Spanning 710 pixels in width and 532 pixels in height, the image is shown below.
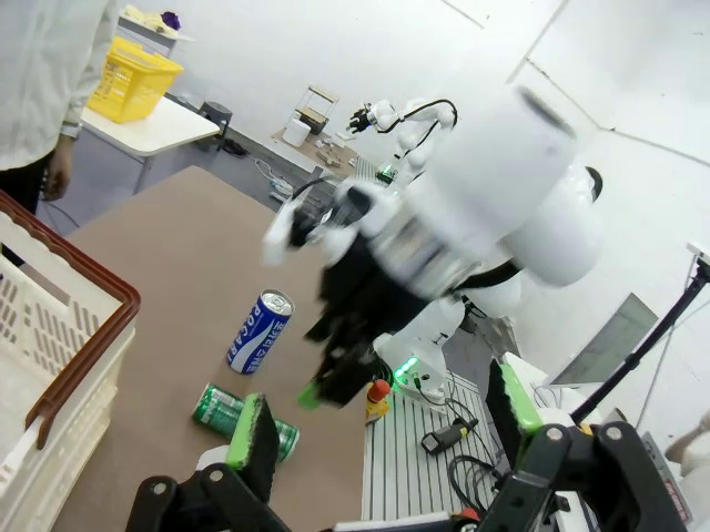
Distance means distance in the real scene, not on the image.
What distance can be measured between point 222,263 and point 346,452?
42.8 centimetres

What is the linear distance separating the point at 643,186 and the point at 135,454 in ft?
10.610

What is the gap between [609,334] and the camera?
0.931 m

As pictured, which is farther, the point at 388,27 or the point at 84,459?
the point at 388,27

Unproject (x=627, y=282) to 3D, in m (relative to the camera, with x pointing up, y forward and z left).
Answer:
(-0.068, 2.279, -1.824)

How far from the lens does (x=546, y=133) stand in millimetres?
241

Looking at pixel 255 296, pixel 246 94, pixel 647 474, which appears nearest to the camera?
pixel 647 474

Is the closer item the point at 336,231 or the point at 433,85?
the point at 336,231

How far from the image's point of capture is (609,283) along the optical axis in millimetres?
2446

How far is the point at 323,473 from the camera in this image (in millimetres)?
508

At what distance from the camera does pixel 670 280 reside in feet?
6.203

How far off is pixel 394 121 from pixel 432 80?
123.0 cm

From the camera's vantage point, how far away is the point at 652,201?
225.7 cm

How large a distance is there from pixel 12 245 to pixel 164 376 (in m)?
0.271

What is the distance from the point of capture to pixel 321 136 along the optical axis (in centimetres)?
279.5

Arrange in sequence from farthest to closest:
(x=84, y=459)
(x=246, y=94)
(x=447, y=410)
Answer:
(x=246, y=94) → (x=447, y=410) → (x=84, y=459)

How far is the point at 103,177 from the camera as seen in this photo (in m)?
2.157

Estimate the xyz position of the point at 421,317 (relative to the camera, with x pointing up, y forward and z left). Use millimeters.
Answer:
(-112, 982, -162)

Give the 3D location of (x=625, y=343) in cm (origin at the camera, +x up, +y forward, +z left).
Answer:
(-20.9, 98.9, -79.3)

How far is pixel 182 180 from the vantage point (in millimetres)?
921

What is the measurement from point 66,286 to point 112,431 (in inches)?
7.49

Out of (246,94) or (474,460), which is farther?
(246,94)

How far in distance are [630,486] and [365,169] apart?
2.749 metres
